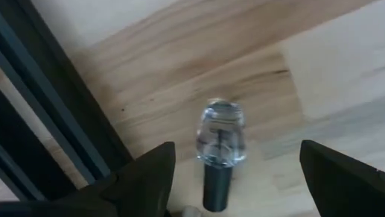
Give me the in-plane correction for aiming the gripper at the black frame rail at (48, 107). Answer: left 110 millimetres, up 8 millimetres
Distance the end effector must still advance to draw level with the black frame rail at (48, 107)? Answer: 34 millimetres
